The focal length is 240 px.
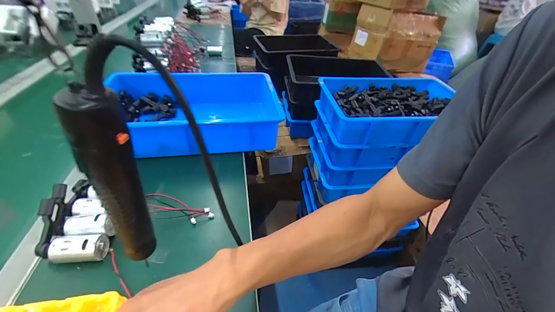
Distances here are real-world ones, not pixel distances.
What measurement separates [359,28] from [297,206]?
976 millimetres

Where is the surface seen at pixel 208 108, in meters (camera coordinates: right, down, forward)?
(-0.203, -0.140, 0.723)

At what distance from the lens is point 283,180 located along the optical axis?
114.5 centimetres

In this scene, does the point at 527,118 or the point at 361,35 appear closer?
the point at 527,118

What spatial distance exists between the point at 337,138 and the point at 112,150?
0.546 meters

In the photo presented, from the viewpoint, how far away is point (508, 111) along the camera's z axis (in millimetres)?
198

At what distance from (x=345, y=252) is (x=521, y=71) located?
235 millimetres

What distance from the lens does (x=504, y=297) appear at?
0.195 metres

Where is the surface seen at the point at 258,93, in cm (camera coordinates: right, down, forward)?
(-5.7, -18.7, 73.1)

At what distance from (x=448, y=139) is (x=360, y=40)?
1.251 m

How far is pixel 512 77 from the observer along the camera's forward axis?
199 millimetres

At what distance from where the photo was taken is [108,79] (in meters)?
0.613

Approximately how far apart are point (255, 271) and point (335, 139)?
0.490 metres

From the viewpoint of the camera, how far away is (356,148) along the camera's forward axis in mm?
653

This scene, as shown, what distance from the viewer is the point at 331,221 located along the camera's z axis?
0.965 feet

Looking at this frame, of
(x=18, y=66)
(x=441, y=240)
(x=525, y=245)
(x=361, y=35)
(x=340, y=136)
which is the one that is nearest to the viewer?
(x=525, y=245)

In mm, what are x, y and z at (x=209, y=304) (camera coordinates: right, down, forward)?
(-58, 126, 208)

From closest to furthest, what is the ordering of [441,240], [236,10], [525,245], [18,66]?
[525,245] < [441,240] < [18,66] < [236,10]

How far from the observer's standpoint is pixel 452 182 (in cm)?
25.2

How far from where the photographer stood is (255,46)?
130.8 centimetres

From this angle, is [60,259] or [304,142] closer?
[60,259]

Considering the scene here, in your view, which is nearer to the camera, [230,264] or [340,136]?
[230,264]

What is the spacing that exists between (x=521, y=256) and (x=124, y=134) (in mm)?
311
